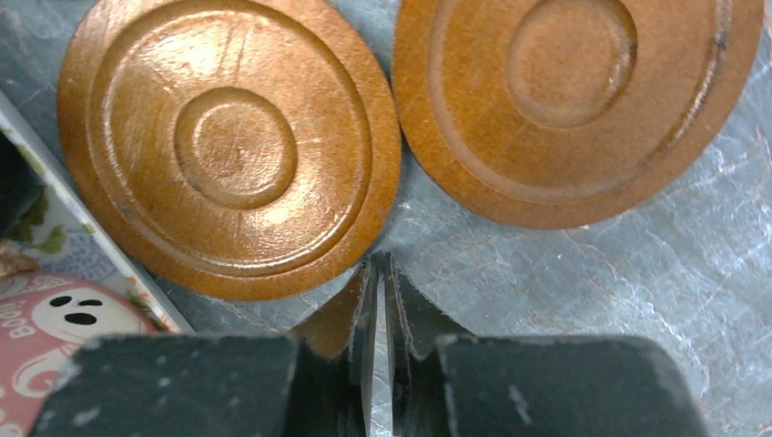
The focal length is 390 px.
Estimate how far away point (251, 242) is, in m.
0.14
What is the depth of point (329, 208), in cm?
13.3
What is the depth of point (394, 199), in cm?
14.4
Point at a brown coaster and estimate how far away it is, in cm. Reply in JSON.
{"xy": [228, 129], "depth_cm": 12.8}
